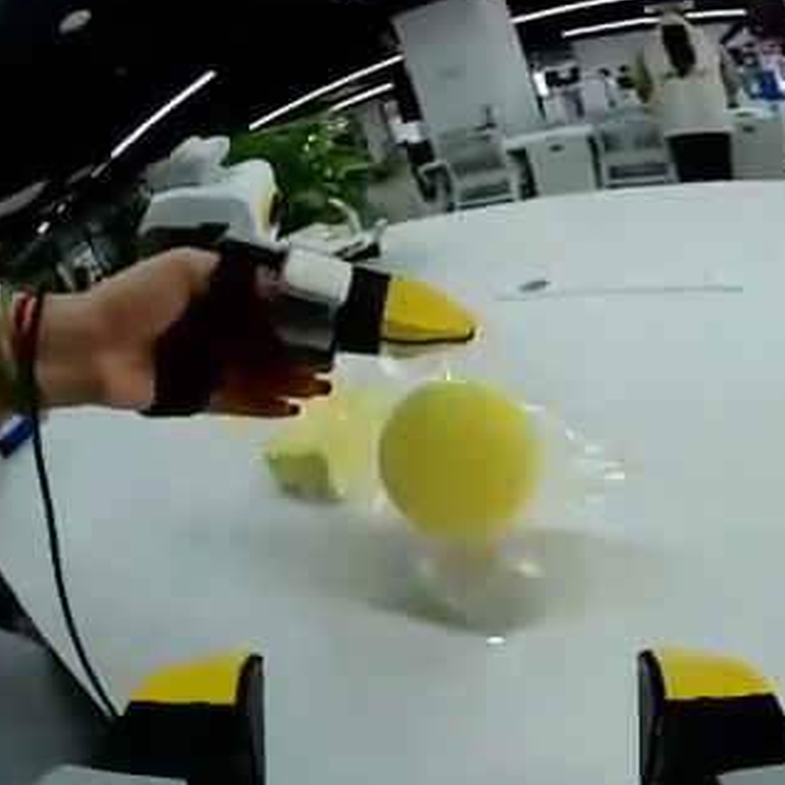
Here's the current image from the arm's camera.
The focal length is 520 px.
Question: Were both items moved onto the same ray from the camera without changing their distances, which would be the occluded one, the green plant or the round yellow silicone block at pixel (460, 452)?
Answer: the green plant

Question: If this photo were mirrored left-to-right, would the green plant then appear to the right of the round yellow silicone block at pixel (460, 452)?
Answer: yes

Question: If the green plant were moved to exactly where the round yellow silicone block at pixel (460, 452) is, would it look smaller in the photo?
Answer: no

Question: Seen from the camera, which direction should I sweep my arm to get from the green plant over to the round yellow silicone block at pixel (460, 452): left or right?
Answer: right

